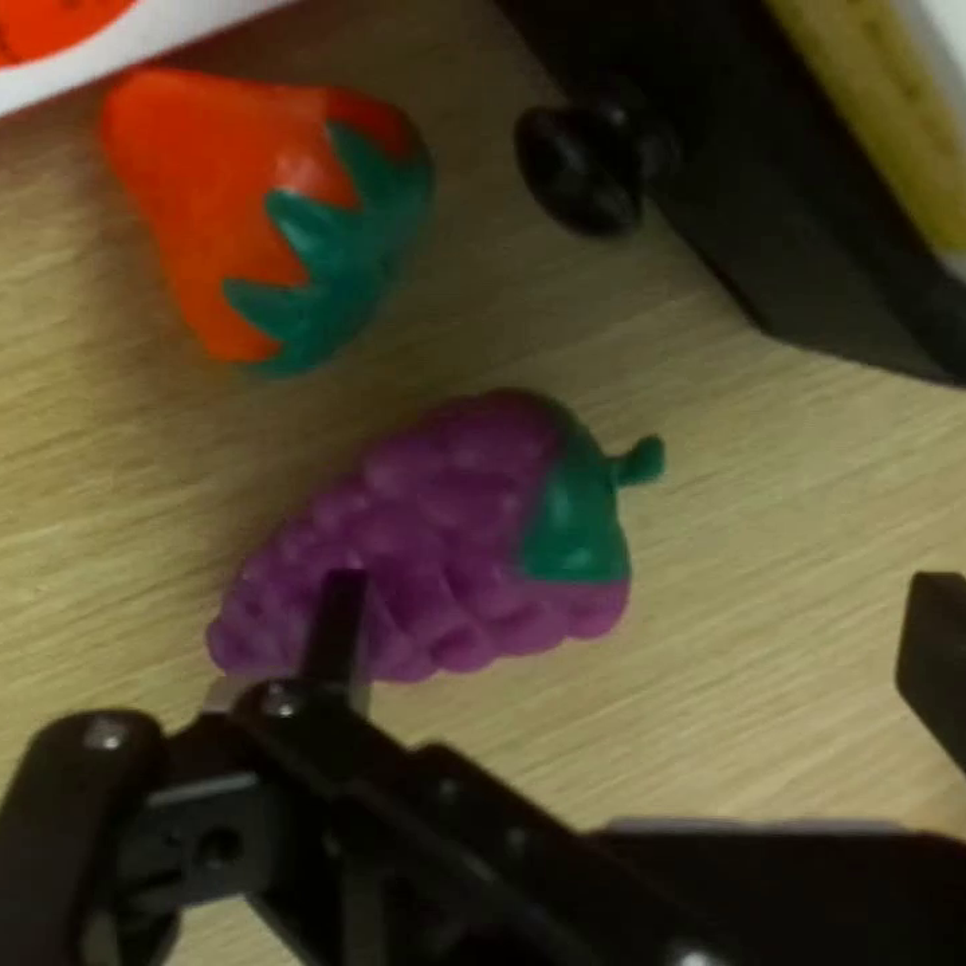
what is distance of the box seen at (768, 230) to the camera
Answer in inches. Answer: 5.6 inches
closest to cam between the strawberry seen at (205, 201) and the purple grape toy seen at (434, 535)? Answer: the strawberry
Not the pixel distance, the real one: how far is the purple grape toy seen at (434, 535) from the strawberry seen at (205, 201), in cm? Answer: 6.3 centimeters
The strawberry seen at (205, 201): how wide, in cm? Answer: 4.1 centimeters
